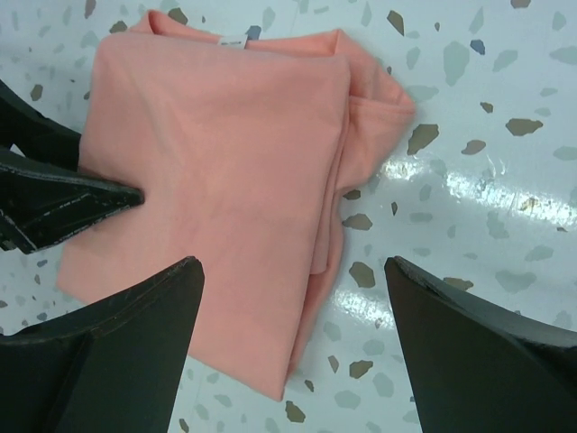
What's the camera's distance to point (395,52)? approx. 0.235 metres
Point (419,363) is less than 0.06 metres from camera, true? Write 1 for yes and 0 for no. 0
What's the spatial distance between point (367,393) and point (419,363)? approx. 0.173 metres
Find the distance between point (367,393) and the camera. approx. 0.261 metres
Camera-to-point (79,205) range? approx. 0.251 metres
Next, the distance between point (516,329) and point (370,27). approx. 0.226 metres
How far is point (474,45) from me, looking through this camera? approx. 0.219 metres
